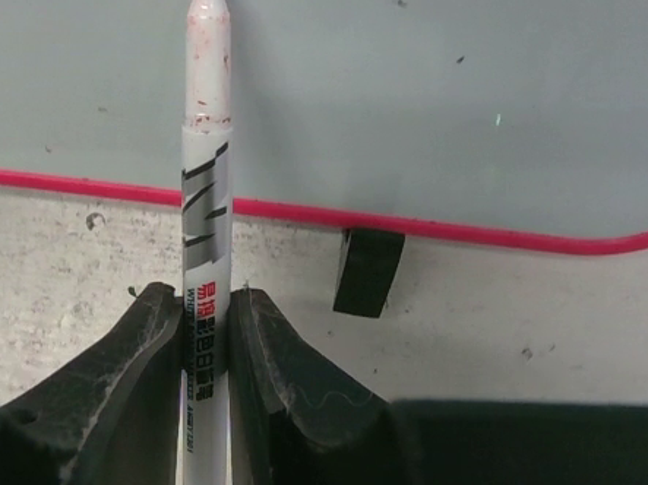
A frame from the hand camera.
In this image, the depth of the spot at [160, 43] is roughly 12.4 cm.
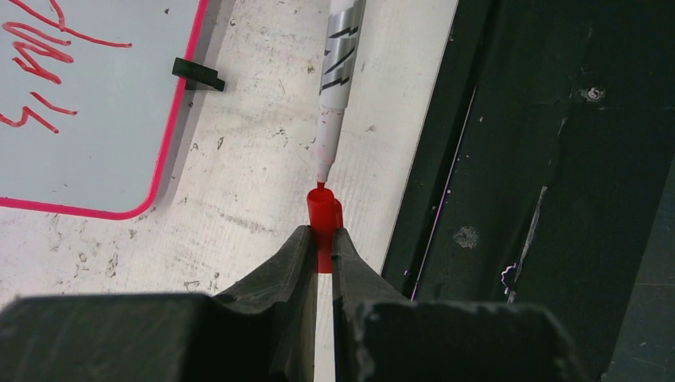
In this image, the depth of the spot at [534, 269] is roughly 23.7 cm.
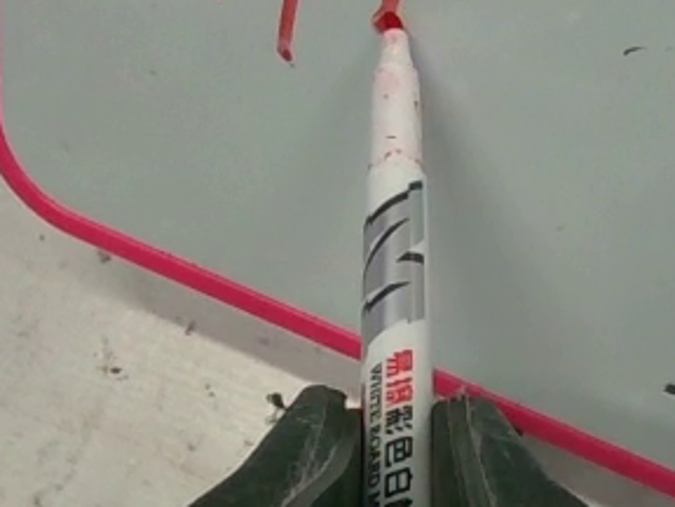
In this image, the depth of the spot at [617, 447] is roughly 20.0 cm.
